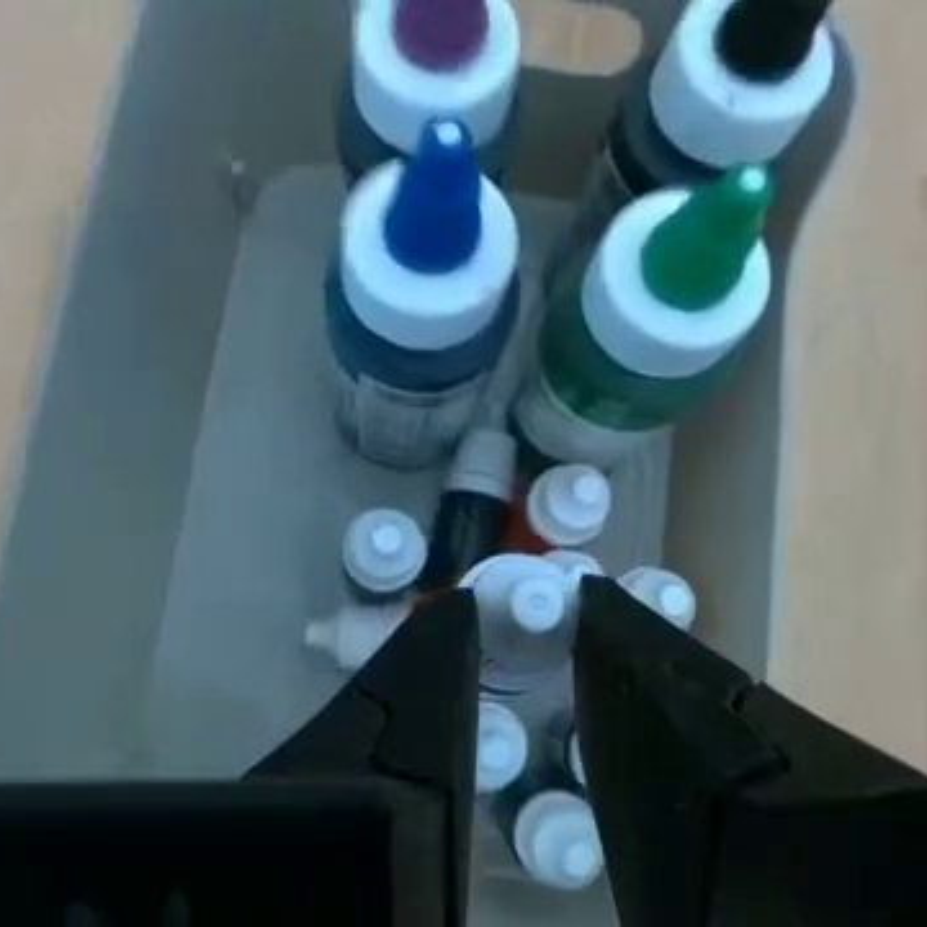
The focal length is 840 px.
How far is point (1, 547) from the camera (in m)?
0.138
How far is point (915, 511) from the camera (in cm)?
22.8
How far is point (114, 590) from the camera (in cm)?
18.1
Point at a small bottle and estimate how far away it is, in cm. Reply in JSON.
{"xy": [382, 544], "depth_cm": 17.1}
